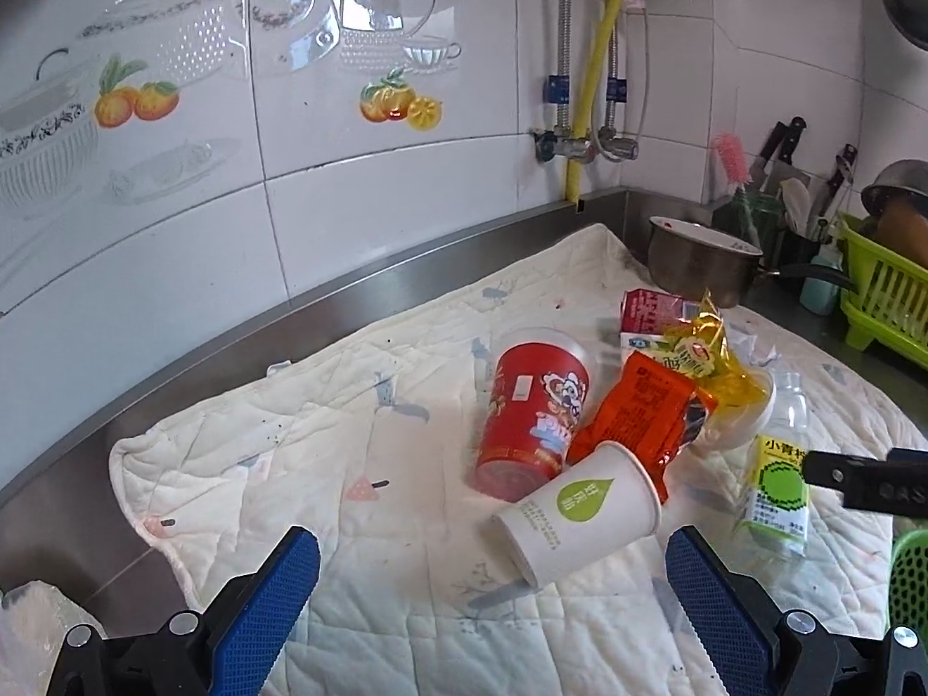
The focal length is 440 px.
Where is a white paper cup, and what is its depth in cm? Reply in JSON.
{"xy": [578, 521], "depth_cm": 23.1}
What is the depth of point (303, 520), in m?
0.288
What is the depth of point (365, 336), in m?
0.378
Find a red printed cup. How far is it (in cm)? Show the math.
Location: (536, 412)
Edge pixels: (489, 406), (575, 427)
Size in pixels = √((575 - 489)² + (427 - 406)²) = 89 px
Physical size ≈ 6.3 cm
Depth = focal length × physical size / size in pixels = 440 × 6.3 / 89 = 31.1 cm
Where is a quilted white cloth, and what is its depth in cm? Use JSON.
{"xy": [420, 658], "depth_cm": 21.8}
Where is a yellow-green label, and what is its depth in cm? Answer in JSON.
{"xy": [779, 489], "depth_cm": 25.3}
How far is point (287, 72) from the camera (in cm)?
23.1
